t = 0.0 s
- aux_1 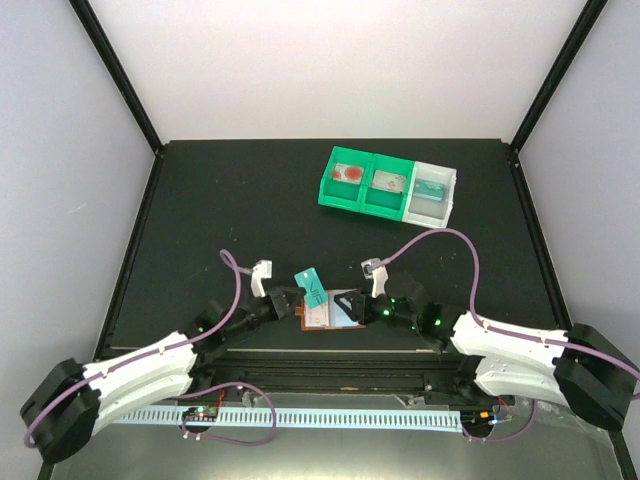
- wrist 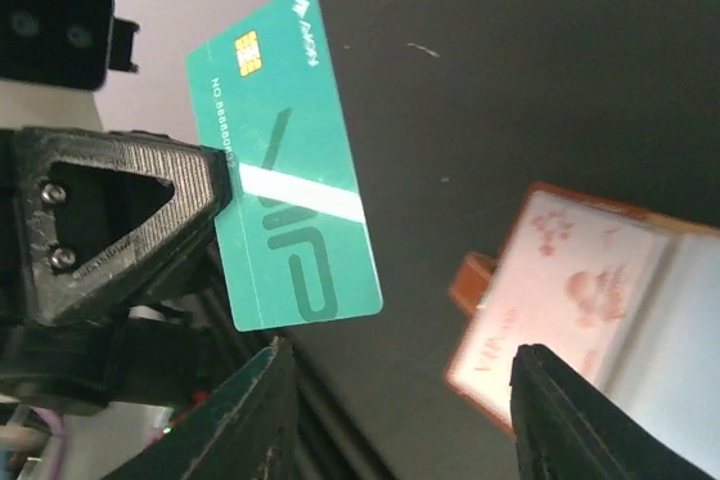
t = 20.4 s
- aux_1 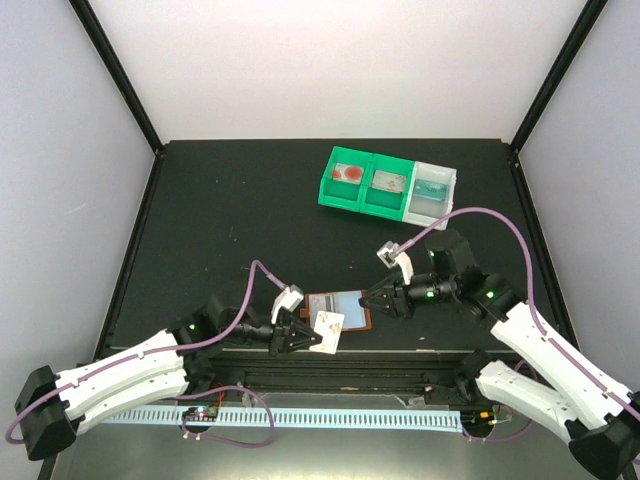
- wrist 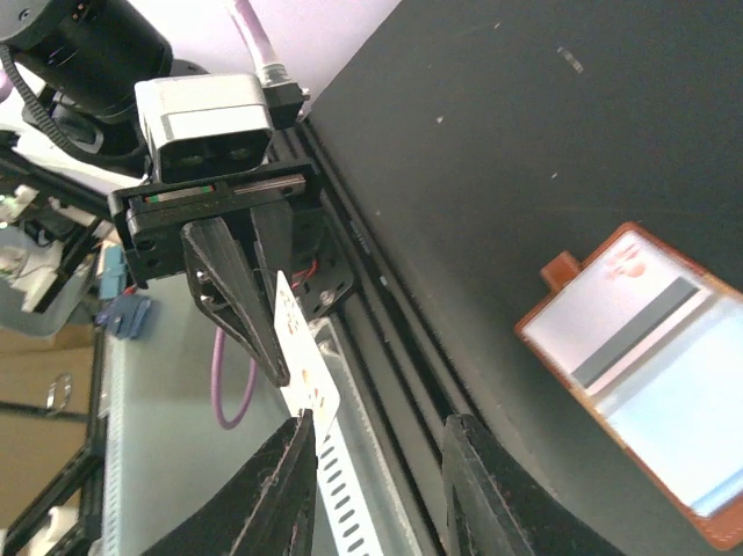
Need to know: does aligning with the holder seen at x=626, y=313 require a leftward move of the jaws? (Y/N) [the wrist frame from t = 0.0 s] N
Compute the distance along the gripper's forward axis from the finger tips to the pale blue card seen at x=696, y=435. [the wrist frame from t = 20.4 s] 10.3 centimeters
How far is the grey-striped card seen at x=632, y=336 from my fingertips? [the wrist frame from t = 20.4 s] 23.0 centimeters
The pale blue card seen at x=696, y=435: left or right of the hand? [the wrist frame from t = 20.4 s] right
